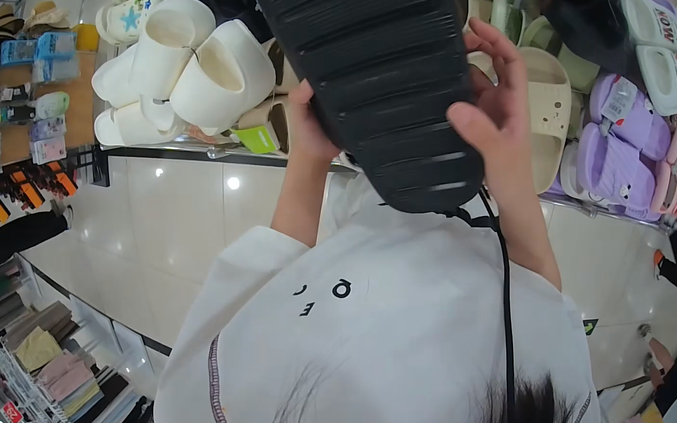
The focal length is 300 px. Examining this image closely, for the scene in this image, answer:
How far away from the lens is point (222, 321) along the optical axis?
19.8cm

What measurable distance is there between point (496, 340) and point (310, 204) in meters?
0.245

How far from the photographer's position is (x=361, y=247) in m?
0.255

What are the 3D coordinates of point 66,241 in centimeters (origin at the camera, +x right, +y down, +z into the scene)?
(-266.7, 31.3, 198.5)

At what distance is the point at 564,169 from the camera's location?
0.424 metres

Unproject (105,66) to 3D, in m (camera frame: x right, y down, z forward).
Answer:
(-0.479, -0.305, 0.417)

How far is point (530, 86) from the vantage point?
32.2 centimetres

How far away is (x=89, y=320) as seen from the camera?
2025 millimetres

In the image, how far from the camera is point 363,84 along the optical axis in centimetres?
16.7

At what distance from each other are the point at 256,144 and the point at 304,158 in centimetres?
18.6

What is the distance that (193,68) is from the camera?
318 millimetres

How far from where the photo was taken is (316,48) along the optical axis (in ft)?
0.516

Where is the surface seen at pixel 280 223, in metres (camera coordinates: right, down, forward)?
(-0.069, 0.014, 0.348)

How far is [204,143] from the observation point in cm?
60.1

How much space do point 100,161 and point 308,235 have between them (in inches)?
78.93
